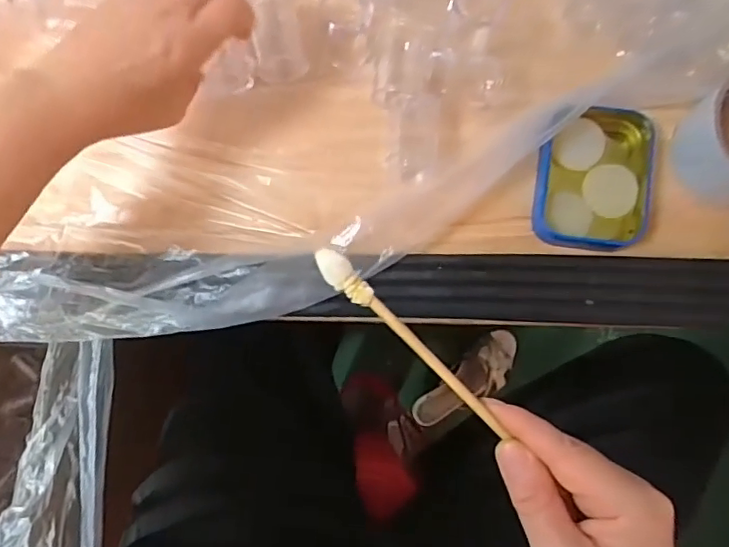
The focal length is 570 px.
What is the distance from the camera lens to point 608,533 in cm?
24.4

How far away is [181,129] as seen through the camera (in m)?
0.427

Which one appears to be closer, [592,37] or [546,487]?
[546,487]

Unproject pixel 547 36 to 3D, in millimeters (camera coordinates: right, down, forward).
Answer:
(137, -178, 445)

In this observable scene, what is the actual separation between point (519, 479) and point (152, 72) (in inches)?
11.41

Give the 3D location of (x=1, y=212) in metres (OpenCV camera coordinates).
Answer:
(-0.196, -0.033, 0.302)

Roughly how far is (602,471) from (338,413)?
352 mm

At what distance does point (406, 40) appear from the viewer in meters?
0.428

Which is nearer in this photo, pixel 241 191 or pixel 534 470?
pixel 534 470

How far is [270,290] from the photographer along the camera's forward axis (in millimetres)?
390

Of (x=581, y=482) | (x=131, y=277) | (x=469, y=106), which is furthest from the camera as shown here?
(x=469, y=106)

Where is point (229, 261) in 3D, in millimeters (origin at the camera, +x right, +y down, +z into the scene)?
(-94, -8, 395)

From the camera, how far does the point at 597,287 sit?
410mm

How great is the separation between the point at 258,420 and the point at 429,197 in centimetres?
30.7

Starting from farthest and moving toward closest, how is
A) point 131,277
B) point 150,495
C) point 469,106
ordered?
point 150,495
point 469,106
point 131,277

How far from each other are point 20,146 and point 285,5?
0.754 feet

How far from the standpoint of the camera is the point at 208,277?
0.393 m

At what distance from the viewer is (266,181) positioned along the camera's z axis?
1.369 feet

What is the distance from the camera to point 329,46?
0.436 m

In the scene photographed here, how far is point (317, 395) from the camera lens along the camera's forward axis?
0.581 meters

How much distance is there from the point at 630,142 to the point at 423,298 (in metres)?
0.192

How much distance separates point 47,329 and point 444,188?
0.295 m

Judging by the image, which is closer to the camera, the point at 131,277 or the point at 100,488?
the point at 131,277
